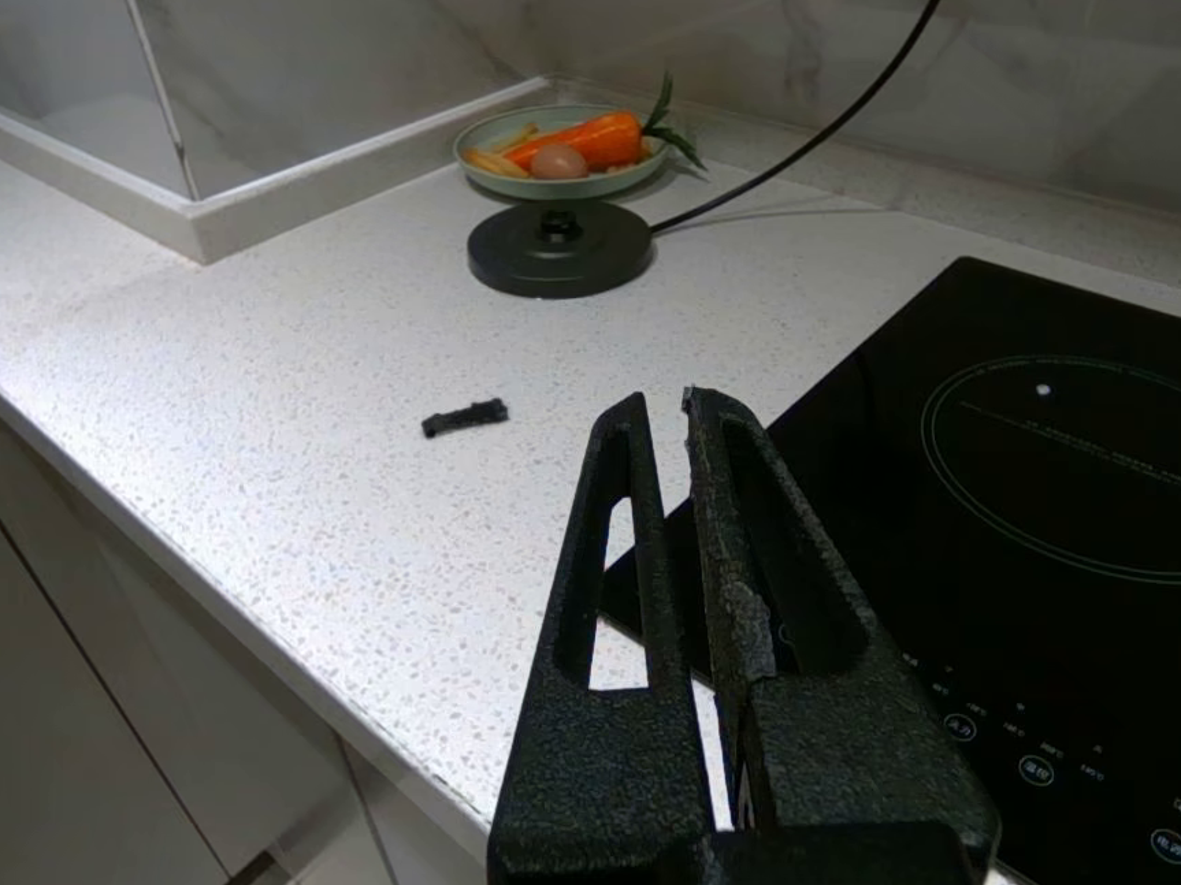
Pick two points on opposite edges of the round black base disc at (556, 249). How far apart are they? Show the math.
Actual span ≈ 13.7 cm
Edges: (468, 249), (650, 249)
Apparent span = 650 - 468 = 182 px
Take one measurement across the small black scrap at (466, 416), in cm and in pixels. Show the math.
Actual span ≈ 5.0 cm
Edges: (421, 427), (506, 408)
Apparent span = √((506 - 421)² + (427 - 408)²) = 87 px
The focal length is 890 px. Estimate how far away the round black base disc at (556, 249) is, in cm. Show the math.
Depth = focal length × actual span / apparent span = 890 × 13.7 / 182 = 67.0 cm
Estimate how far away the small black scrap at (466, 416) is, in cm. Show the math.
Depth = focal length × actual span / apparent span = 890 × 5.0 / 87 = 51.1 cm
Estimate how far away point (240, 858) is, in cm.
104.6
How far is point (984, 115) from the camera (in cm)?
66.0
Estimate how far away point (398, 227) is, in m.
0.728
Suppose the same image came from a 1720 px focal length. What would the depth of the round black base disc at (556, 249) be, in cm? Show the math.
Depth = focal length × actual span / apparent span = 1720 × 13.7 / 182 = 129.5 cm
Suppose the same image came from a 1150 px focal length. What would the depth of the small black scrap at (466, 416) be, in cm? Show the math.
Depth = focal length × actual span / apparent span = 1150 × 5.0 / 87 = 66.1 cm
